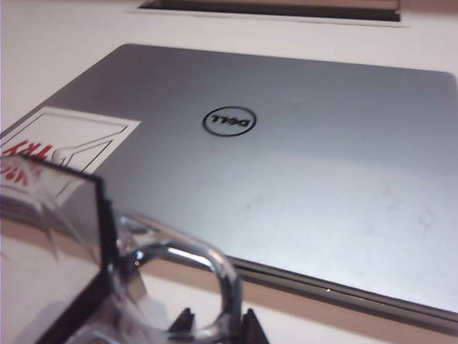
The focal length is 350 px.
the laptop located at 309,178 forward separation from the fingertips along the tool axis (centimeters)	12
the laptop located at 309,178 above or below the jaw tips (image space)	above
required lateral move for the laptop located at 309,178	right
